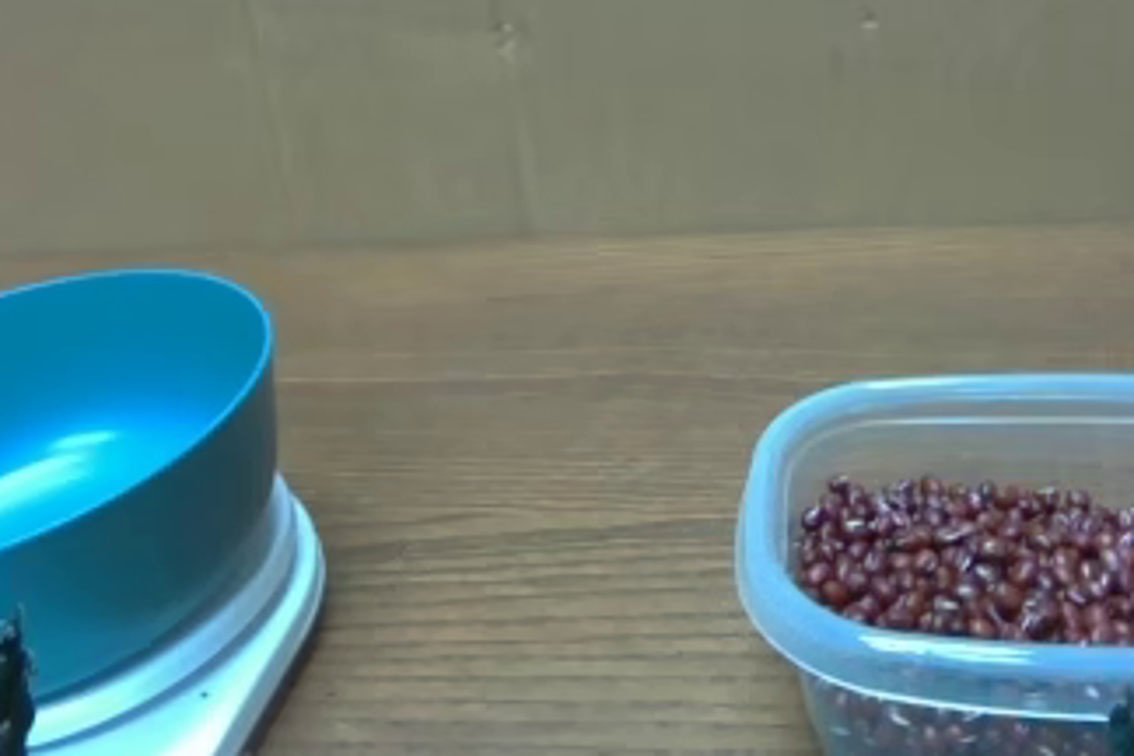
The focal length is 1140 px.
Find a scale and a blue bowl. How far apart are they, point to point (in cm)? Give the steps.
Scale: pixel (145, 736), depth: about 31.5 cm
Blue bowl: pixel (12, 463), depth: about 40.2 cm
Difference across the image: about 10.2 cm
Depth difference = 40.2 - 31.5 = 8.7 cm
Total distance = sqrt(difference across the image^2 + depth difference^2) = sqrt(10.2^2 + 8.7^2) = 13.4 cm
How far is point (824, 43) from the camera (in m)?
0.585
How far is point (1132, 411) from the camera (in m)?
0.325
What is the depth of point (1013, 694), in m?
0.240
